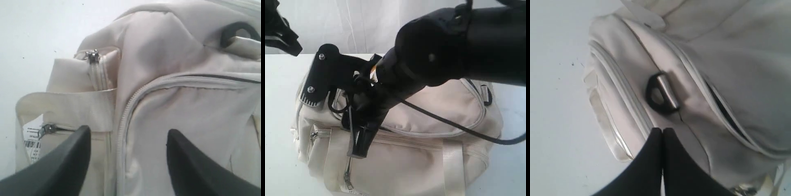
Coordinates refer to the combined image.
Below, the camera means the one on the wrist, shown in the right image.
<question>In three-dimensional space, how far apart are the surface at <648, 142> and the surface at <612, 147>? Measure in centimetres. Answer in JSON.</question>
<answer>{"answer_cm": 28}</answer>
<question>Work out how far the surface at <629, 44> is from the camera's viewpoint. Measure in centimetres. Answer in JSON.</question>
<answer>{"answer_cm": 23}</answer>
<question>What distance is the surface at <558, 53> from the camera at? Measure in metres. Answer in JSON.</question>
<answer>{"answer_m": 0.42}</answer>
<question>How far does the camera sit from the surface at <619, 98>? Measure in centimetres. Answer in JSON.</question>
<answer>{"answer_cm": 22}</answer>
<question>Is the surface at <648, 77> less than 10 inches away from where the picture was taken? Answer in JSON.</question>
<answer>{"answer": true}</answer>
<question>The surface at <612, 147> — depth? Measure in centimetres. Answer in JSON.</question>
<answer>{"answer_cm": 35}</answer>
